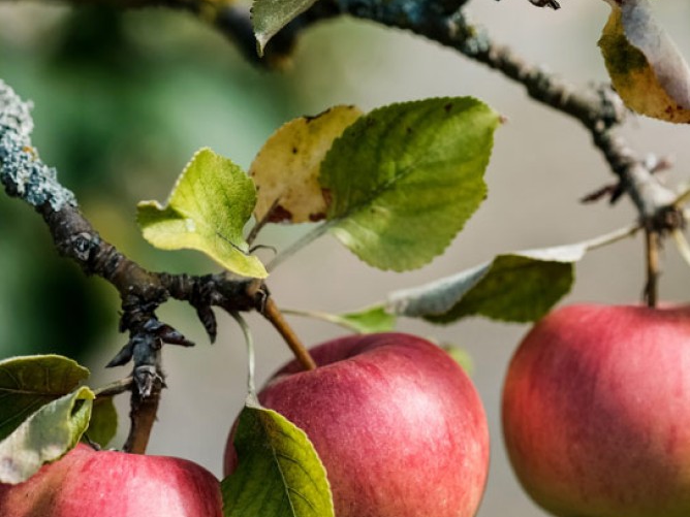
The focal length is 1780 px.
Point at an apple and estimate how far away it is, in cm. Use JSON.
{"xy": [649, 418], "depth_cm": 43.6}
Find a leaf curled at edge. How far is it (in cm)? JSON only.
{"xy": [496, 287], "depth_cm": 45.6}
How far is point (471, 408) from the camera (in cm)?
42.1
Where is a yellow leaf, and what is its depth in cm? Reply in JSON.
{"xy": [296, 166], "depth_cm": 41.7}
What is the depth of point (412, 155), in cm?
40.5
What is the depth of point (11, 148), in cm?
41.3
